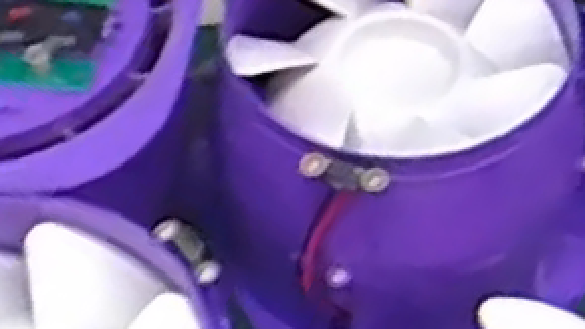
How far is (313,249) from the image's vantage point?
0.393 m

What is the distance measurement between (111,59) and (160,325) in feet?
0.302

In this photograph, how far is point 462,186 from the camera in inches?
15.09

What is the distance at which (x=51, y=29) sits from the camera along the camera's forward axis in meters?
0.407

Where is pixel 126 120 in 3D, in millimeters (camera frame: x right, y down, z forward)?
(-49, -13, 394)

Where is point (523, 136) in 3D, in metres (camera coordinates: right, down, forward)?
(0.068, -0.008, 0.383)

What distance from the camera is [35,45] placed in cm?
39.9

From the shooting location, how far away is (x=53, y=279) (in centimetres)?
36.9

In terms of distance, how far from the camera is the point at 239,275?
1.462ft

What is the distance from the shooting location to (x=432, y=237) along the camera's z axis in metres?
0.392

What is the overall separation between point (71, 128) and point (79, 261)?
0.140 feet

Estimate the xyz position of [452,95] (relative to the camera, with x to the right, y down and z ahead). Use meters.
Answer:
(0.051, -0.022, 0.412)

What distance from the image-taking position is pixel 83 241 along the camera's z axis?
373mm

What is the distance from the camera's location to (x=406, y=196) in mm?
381
